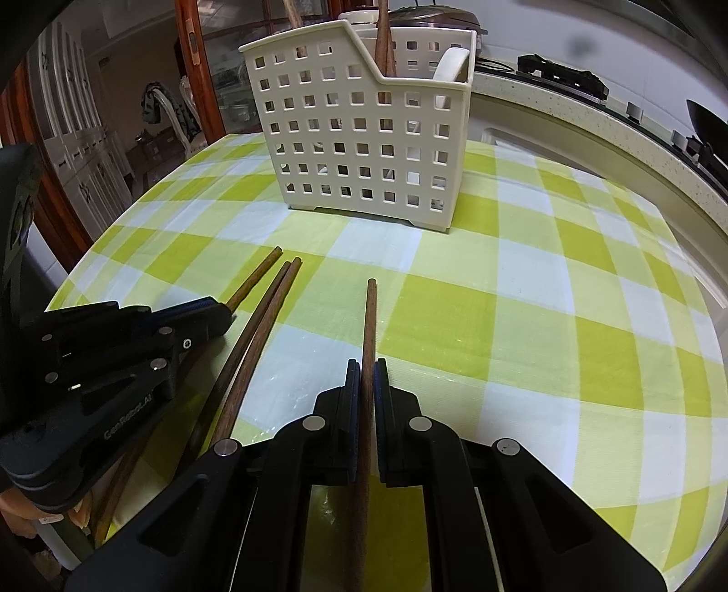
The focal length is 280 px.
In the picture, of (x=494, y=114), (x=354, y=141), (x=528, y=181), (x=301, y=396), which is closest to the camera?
(x=301, y=396)

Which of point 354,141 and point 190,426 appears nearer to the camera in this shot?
point 190,426

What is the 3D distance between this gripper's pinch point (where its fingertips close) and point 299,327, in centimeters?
5.0

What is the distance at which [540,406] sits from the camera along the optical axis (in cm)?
11.2

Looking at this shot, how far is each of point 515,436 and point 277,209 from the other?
24.5 centimetres

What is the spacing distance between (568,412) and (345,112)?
0.693 feet

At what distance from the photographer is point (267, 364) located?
140mm

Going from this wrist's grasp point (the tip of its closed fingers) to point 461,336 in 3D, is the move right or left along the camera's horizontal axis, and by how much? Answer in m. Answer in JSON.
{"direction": "right", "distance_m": 0.049}

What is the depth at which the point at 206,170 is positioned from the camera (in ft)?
1.12

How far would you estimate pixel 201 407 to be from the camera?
0.12 metres

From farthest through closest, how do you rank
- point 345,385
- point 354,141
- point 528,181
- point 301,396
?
point 528,181, point 354,141, point 301,396, point 345,385

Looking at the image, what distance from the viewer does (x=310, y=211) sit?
0.23 metres

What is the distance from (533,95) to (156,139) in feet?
19.03

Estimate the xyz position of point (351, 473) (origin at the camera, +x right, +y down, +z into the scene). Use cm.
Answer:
(-0.4, 4.6, 6.6)

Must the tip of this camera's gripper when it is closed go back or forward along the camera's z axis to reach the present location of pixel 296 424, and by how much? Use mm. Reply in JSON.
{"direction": "back", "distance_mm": 53}

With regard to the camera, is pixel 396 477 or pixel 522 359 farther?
pixel 522 359

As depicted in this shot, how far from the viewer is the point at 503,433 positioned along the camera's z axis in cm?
10.8

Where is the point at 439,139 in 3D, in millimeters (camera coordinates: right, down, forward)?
(42, -94, 140)

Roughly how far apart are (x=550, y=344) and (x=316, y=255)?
159mm

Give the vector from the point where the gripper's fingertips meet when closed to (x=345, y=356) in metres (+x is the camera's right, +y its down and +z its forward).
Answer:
(-0.012, -0.008, 0.011)

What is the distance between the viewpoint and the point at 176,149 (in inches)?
135.09

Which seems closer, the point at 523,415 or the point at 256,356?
the point at 523,415

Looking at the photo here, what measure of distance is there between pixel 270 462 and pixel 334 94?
0.19m

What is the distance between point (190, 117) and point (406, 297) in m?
2.55

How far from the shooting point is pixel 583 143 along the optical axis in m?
0.28

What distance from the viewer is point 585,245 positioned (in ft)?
0.60

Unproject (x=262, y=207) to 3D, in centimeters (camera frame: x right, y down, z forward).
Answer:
(-9.7, -8.8, 24.1)
